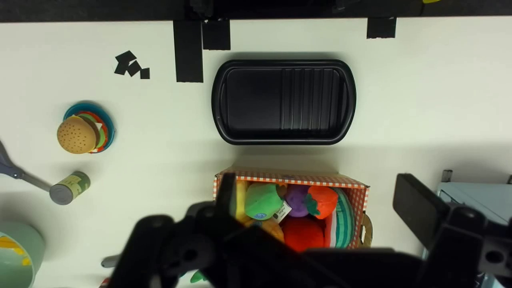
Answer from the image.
Input: With pixel rows counted downward from the top edge, which has the smaller row number, the toy burger seen at (78, 133) or the strawberry seen at (323, 201)?
Output: the toy burger
Input: If the aim is to nudge the toy burger seen at (78, 133) so it ends up nearer the strawberry seen at (323, 201), should the gripper contact the toy burger seen at (78, 133) on its left or right side from the camera's perspective?
Output: left
Input: Suppose the image is mirrored across its horizontal midline. Is the can seen at (68, 188) then left or right of centre?
Output: left
Input: Suppose the strawberry seen at (323, 201) gets towed away from the can seen at (68, 188). Which side of the strawberry seen at (323, 201) is at the back, right or left?
Output: left
Input: Ranked by vertical place in the image, with rank 1 nearest the top edge, which of the toy burger seen at (78, 133) or the red fruit seen at (302, 233) has the higher-numbered rank?
Output: the red fruit
